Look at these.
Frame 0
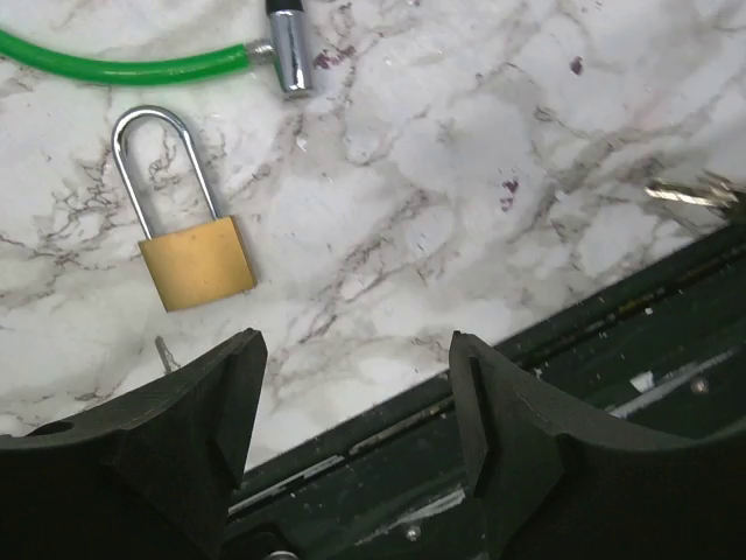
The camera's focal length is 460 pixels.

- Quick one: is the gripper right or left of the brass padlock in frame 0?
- Right.
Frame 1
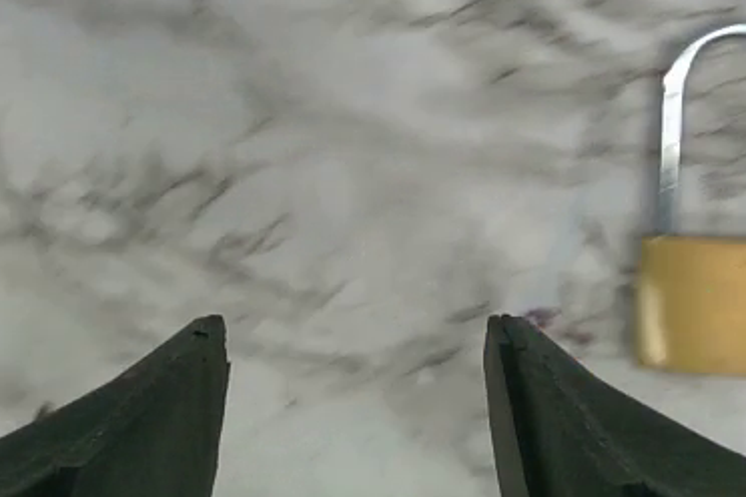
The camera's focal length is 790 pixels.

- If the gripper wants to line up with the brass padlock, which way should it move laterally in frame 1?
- Right.
